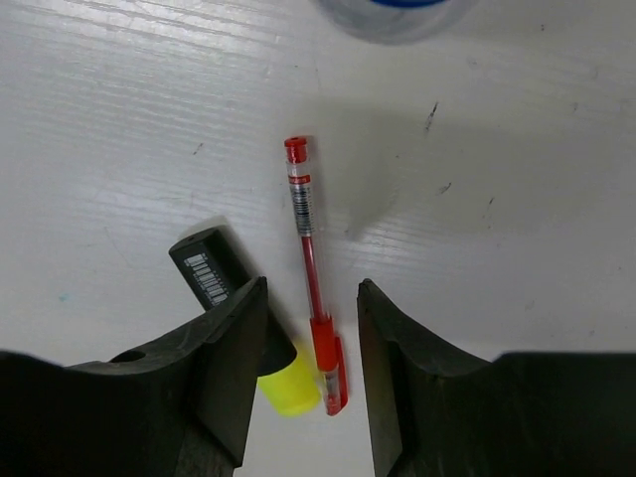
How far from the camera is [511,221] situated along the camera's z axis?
0.517 feet

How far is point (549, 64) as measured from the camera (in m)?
0.128

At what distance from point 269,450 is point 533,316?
0.571 ft

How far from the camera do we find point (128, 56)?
131mm

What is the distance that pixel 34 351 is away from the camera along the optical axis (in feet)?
0.669

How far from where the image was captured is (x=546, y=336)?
188 mm

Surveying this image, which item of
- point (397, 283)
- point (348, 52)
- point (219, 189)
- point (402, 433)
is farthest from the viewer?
point (397, 283)

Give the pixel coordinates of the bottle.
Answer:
(392,12)

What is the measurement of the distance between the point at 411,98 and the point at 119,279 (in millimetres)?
148

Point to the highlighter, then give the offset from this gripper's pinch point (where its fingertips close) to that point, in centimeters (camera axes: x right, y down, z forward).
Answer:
(215, 271), offset (-4.0, -0.4, 1.1)

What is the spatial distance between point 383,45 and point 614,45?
0.075 m

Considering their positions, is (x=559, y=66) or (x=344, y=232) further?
(x=344, y=232)

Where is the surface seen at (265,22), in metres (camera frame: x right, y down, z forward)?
(-0.020, -0.069, 0.125)

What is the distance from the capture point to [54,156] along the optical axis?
0.150 metres

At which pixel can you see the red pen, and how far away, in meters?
[303, 213], 0.152 meters

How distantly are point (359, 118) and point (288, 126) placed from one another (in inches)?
1.01

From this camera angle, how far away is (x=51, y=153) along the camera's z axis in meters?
0.149

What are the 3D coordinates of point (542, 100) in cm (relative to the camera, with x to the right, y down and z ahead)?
(7.5, -4.7, 13.4)

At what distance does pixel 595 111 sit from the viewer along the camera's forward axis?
135 millimetres

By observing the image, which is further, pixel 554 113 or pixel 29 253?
pixel 29 253
